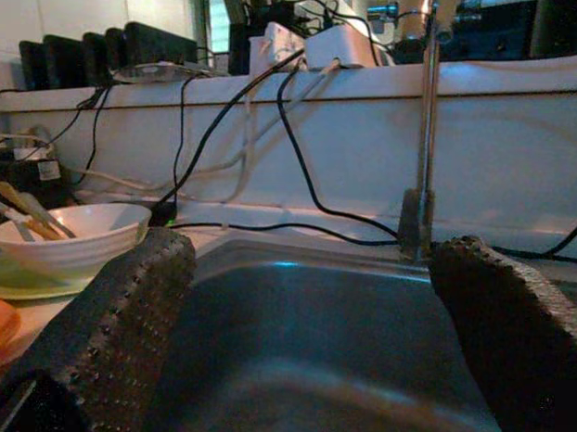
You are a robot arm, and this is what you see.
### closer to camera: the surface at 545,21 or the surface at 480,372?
surface at 480,372

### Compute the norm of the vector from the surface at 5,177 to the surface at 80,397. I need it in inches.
30.7

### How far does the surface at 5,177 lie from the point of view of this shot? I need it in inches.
26.0

